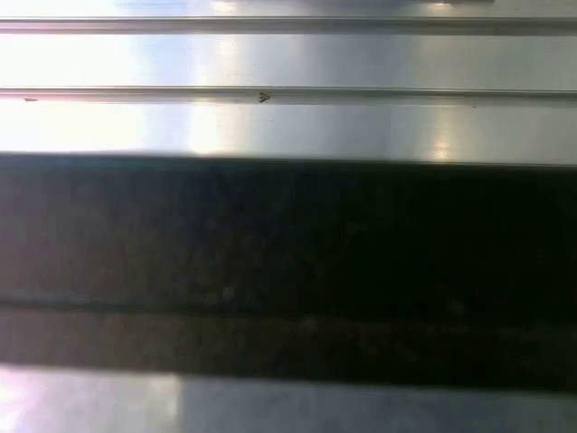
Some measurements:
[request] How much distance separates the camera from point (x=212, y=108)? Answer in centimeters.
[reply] 20.0
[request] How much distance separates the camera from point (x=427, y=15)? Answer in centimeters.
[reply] 19.6
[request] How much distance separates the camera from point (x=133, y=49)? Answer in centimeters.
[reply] 20.1
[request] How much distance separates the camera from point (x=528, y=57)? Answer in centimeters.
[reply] 19.3
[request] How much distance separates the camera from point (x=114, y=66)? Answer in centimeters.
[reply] 20.1
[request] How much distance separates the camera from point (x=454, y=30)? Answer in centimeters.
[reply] 19.5
